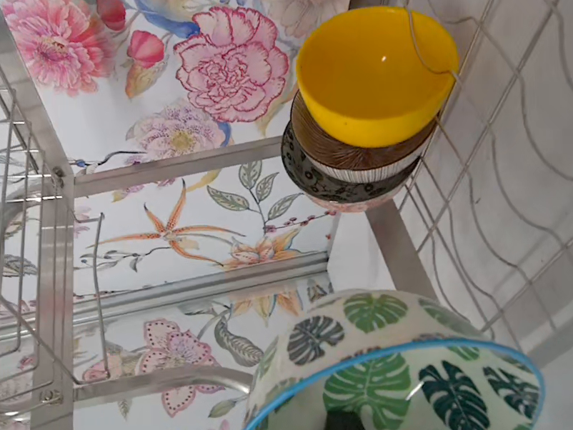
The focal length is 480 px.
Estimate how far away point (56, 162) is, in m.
0.43
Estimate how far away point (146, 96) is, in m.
0.55
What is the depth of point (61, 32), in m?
0.47
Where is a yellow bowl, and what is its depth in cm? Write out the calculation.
Position in the image: (366, 48)
Edge pixels: (296, 76), (453, 76)
Size in the image = 453 - 296 = 157 px
True size ~ 10.9 cm
Depth = focal length * true size / size in the image = 480 * 10.9 / 157 = 33.3 cm
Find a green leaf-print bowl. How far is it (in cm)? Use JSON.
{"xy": [347, 346], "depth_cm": 15.6}
